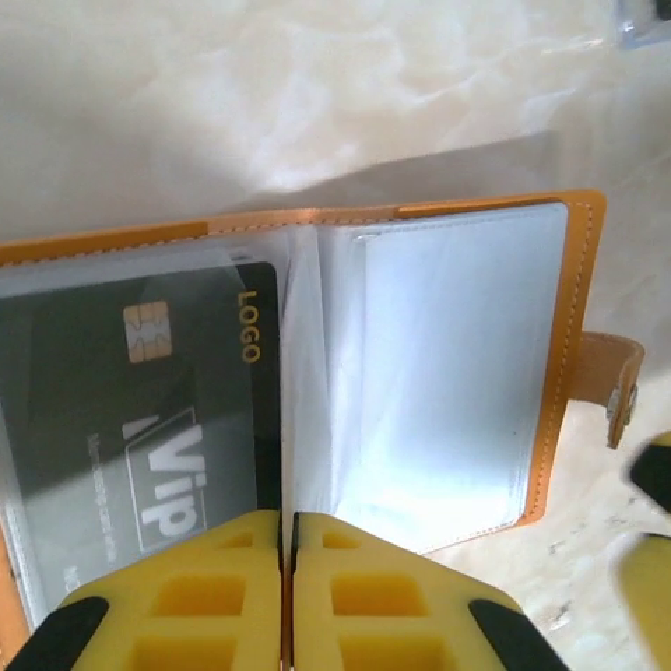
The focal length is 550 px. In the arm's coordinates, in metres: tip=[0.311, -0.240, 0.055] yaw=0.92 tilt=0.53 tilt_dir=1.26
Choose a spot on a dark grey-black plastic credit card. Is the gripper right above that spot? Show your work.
Dark grey-black plastic credit card: pixel (126, 434)
Where the gripper would land: (220, 463)
Error right in the image ~ -0.019 m
Error up in the image ~ 0.010 m
Image right, in the arm's axes = (cos(yaw), sin(yaw)) = (cos(0.92), sin(0.92)) = (0.606, 0.796)
Image up, in the arm's axes = (-sin(yaw), cos(yaw)) = (-0.796, 0.606)
Move = error right * image right + error up * image up = -0.019 * (0.606, 0.796) + 0.010 * (-0.796, 0.606) = (-0.019, -0.009) m
Target = tip + move = (0.311, -0.240) + (-0.019, -0.009) = (0.292, -0.249) m
Distance to move = sqrt((-0.019)**2 + (-0.009)**2) = 0.021 m
Lined up (within 0.02 m)? 0.021 >= 0.02, so no
